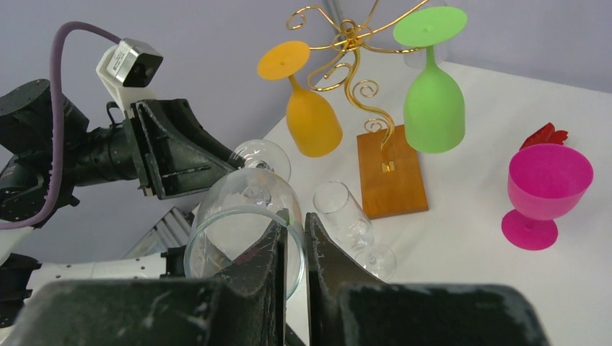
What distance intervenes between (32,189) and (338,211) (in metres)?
0.332

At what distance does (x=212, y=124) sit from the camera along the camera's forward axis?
2.746ft

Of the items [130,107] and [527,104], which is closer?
[130,107]

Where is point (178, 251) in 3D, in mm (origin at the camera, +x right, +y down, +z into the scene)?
(-228, 136, 555)

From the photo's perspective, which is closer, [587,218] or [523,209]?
[523,209]

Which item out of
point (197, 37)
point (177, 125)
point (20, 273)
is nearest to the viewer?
point (177, 125)

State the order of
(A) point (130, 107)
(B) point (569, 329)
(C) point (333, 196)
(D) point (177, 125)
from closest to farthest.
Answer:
(A) point (130, 107)
(D) point (177, 125)
(C) point (333, 196)
(B) point (569, 329)

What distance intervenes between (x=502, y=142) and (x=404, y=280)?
1.085 ft

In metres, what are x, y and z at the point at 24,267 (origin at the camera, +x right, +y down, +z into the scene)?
(-0.432, 0.141, 0.473)

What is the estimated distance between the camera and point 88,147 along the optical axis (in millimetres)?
326

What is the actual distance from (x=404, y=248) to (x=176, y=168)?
0.415m

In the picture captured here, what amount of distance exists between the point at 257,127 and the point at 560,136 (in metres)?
0.715

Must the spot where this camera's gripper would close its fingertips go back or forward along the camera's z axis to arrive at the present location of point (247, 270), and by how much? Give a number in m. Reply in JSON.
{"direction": "back", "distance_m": 0.069}

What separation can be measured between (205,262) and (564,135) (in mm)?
634

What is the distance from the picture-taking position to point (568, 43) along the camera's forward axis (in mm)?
573

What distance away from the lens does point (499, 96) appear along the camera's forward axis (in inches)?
26.06

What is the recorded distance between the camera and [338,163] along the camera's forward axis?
727mm

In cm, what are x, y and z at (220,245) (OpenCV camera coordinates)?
(-4.0, 3.3, 14.5)

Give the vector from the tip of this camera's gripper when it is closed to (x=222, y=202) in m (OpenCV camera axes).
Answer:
(-0.036, -0.007, 0.001)

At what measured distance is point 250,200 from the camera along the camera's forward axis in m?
0.150

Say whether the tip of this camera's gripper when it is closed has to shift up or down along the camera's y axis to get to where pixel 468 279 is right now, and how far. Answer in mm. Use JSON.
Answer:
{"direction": "down", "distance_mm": 145}

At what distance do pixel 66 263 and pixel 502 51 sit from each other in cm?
111.1

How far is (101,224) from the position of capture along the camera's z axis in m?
0.753

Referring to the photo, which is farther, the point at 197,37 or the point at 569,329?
the point at 197,37

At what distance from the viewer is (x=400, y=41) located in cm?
33.7

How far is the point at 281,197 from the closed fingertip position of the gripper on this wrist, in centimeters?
1.4

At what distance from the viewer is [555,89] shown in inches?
24.33
